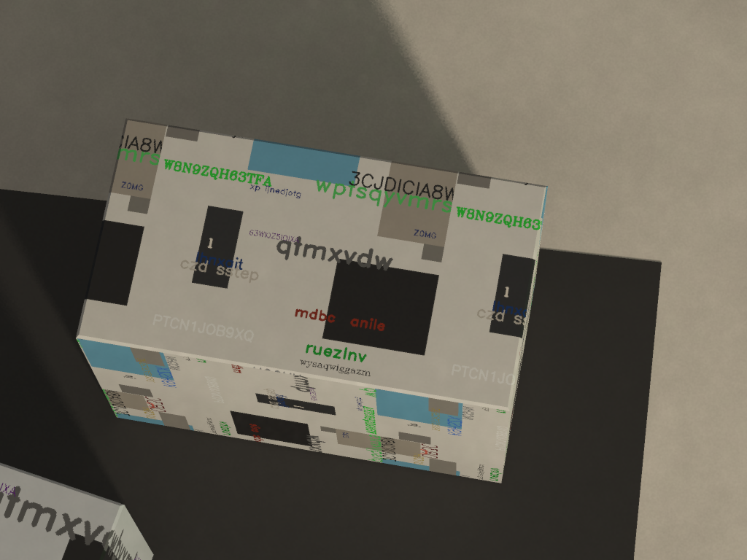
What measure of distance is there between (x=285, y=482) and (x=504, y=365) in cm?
11.1

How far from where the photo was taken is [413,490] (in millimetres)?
727

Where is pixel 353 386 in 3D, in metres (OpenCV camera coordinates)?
(-0.005, 0.029, 0.648)

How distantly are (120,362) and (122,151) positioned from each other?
2.34 inches

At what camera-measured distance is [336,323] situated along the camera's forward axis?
0.651m

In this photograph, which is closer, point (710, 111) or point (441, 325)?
point (441, 325)

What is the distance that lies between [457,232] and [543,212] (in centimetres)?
2.5

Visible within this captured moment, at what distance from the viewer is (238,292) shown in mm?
654

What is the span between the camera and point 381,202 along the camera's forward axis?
0.661 meters

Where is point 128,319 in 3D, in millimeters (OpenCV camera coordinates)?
(-67, 11, 652)

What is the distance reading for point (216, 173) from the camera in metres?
0.665

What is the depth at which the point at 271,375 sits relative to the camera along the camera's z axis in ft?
2.139

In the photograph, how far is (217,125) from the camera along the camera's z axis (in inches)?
30.14

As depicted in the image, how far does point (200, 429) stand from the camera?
2.399 ft

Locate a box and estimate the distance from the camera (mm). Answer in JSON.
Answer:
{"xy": [313, 298], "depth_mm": 653}

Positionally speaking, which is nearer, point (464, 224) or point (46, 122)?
point (464, 224)

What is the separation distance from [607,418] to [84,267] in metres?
0.171
